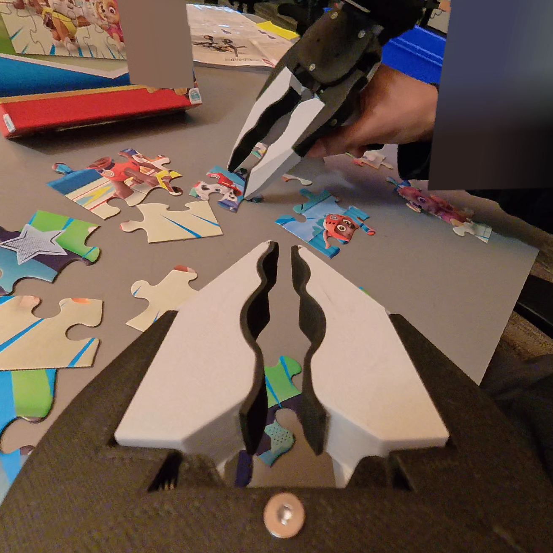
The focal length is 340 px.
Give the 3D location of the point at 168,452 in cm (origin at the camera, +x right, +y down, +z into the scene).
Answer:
(-2.0, 3.2, 6.3)

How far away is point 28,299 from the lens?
0.662 feet

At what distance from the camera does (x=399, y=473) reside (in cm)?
5.9

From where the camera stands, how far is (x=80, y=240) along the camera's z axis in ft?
0.785

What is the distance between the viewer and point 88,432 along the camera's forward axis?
2.61 inches

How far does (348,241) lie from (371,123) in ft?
0.329

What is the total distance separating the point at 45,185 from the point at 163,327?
244 millimetres

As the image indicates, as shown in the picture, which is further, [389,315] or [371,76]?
[371,76]

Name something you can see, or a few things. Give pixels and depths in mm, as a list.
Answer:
- puzzle box (60, 10): 281 mm

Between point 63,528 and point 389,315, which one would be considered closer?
point 63,528

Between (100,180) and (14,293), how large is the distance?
12.2 centimetres

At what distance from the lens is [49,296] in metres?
0.207

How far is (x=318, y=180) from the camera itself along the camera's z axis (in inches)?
14.48

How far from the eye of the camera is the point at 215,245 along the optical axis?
26.6cm

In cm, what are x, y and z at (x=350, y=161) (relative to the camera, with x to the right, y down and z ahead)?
(9.2, -14.2, 41.6)

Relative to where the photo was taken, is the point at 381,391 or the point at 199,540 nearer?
the point at 199,540

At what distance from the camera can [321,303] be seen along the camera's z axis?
0.328 feet

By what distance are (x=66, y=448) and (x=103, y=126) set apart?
0.356 meters
